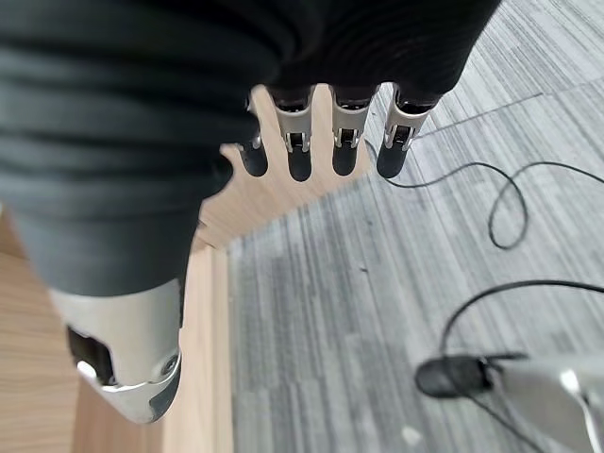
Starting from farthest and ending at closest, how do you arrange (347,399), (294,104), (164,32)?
(347,399) → (294,104) → (164,32)

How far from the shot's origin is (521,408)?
355 mm

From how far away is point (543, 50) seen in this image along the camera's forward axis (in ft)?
2.31

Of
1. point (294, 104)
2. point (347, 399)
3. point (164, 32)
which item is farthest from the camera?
point (347, 399)

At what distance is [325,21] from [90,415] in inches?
34.19

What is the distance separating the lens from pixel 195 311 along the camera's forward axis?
68.0cm

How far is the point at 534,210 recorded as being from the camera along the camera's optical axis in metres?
0.57

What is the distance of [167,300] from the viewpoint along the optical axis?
0.199 feet

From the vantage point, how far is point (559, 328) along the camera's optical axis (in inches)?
19.12

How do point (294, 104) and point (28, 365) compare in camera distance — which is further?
point (28, 365)

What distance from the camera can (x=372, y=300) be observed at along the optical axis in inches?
24.03

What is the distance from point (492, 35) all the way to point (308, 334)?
91.1 centimetres

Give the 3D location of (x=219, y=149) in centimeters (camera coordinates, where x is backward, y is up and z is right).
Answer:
(-6.2, 1.9, -1.4)

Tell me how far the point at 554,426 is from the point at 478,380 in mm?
232

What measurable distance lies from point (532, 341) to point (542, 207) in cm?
25.9

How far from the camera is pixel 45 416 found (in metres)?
0.57

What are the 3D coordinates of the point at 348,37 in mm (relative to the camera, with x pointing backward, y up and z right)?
(-72, 49, 15)

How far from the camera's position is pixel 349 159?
19.2 cm

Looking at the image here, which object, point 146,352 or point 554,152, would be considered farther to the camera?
point 554,152

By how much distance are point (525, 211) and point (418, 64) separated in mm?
650

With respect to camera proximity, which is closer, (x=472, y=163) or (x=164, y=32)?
(x=164, y=32)

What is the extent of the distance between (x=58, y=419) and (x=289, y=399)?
1.534ft

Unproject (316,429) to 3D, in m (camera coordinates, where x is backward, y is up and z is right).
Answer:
(-0.555, -0.358, 0.055)
